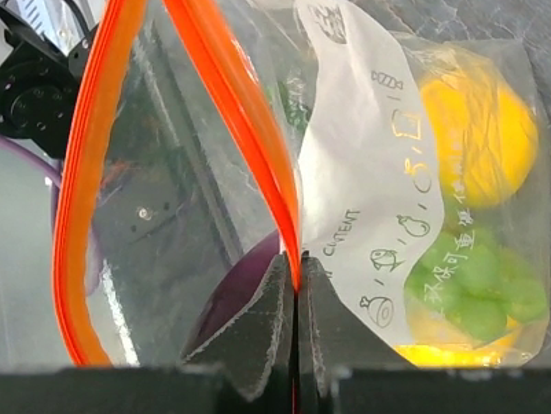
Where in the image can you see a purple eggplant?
[228,293]

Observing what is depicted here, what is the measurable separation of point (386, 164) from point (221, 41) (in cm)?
6.8

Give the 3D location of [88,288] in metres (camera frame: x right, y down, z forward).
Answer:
(-0.167, 0.073, 0.493)

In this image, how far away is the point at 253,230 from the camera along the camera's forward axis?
15.67 inches

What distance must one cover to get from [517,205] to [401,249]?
0.443 feet

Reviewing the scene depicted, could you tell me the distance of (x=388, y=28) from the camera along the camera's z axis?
345mm

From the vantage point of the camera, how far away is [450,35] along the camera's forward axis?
1.060 feet

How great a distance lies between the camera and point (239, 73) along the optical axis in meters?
0.12

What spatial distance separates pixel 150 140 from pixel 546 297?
0.33 meters

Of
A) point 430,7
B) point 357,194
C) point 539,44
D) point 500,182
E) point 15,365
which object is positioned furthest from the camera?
point 15,365

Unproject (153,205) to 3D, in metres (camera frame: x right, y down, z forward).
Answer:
(-0.101, -0.001, 0.453)

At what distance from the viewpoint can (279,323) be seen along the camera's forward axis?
0.10 m

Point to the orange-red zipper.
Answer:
(95, 125)

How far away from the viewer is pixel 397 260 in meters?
0.17

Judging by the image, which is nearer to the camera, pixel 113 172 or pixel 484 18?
pixel 484 18

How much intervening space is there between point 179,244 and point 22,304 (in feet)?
0.72

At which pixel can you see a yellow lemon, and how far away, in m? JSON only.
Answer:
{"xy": [480, 131], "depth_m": 0.261}

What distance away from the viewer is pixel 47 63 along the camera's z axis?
0.36 metres

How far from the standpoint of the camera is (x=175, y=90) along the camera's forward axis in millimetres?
447

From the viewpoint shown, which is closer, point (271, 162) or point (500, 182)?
point (271, 162)
